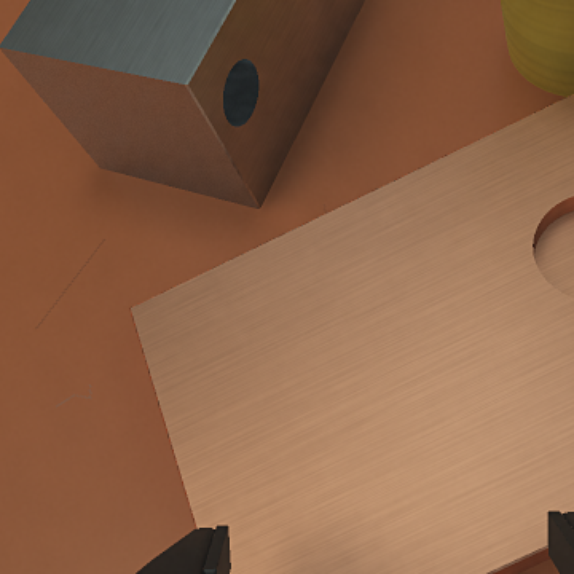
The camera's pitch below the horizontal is 58 deg.
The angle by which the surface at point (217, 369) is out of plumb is 90 deg.
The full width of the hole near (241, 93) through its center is 0.018 m.
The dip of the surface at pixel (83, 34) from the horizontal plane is 0 deg.
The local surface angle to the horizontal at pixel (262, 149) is 90 deg.
